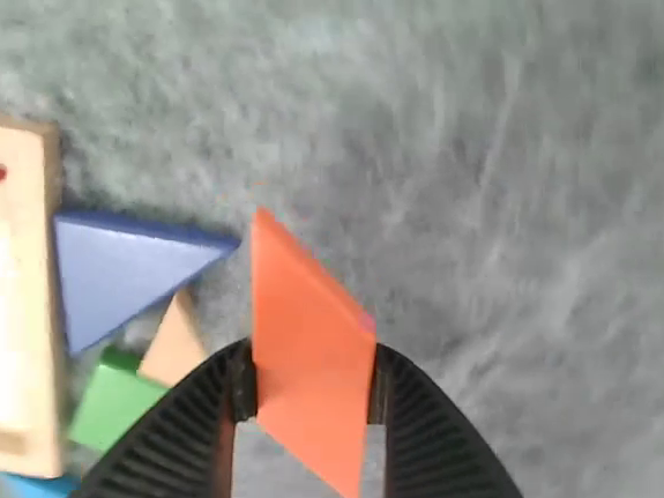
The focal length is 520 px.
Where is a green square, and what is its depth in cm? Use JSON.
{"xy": [113, 404], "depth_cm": 16.5}
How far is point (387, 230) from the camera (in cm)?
14.3
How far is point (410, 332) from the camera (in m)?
0.158
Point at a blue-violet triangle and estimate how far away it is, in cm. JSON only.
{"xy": [113, 272], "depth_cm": 14.4}
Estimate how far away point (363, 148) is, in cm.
13.3
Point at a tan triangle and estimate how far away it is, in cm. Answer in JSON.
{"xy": [173, 343], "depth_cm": 15.5}
